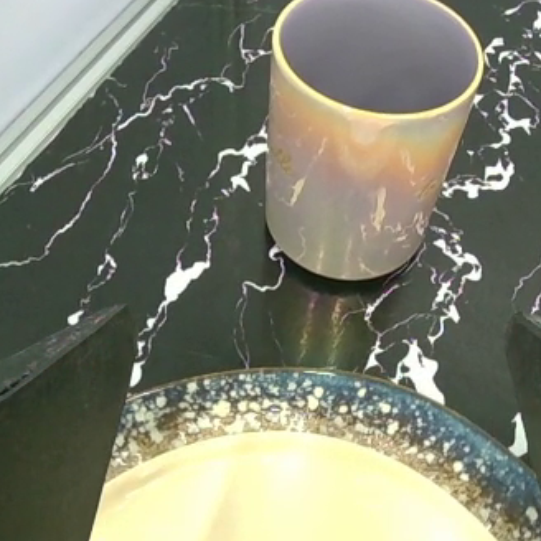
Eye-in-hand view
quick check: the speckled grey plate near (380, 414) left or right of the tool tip Right.
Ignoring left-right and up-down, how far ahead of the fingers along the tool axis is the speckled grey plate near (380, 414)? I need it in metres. 0.041 metres.
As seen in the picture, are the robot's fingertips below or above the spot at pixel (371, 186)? Below.
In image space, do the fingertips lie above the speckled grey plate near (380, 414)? Yes.
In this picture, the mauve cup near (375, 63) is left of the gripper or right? Right.
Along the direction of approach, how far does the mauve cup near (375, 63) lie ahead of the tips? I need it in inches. 7.1 inches.
